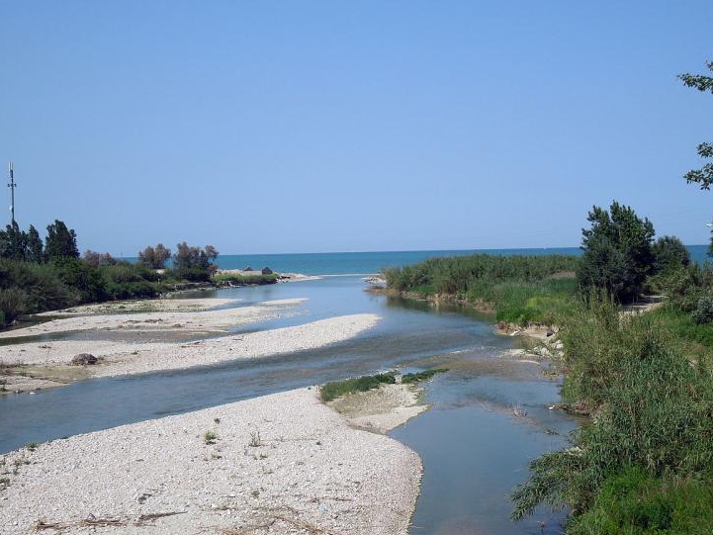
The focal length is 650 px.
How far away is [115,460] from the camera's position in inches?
571

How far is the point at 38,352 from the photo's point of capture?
31759 mm

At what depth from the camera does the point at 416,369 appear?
27608 millimetres

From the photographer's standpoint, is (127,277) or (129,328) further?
(127,277)

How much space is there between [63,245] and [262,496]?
72.1m

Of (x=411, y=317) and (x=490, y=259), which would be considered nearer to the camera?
(x=411, y=317)

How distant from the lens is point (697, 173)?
10.8m

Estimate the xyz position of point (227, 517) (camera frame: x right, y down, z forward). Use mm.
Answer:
(-2197, 4277, 11124)

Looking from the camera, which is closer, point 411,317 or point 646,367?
point 646,367

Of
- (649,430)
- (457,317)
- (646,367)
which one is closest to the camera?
(649,430)

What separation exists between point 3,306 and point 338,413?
123ft

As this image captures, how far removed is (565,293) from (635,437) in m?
35.1

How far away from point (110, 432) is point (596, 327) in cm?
1261

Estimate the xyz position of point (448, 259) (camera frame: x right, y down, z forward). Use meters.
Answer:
(9.90, -0.84, 70.74)

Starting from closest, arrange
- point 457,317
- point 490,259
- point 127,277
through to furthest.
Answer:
point 457,317
point 490,259
point 127,277

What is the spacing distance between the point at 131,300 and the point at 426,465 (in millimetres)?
63423

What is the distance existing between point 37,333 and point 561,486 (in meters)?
38.3

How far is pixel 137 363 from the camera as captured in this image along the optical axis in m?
29.5

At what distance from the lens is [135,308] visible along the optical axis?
6093cm

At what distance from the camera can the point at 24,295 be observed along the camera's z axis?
170ft

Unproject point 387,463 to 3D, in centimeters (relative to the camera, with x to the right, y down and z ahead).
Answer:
(68, 437, 1459)

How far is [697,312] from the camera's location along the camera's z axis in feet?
81.8

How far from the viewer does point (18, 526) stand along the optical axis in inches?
420
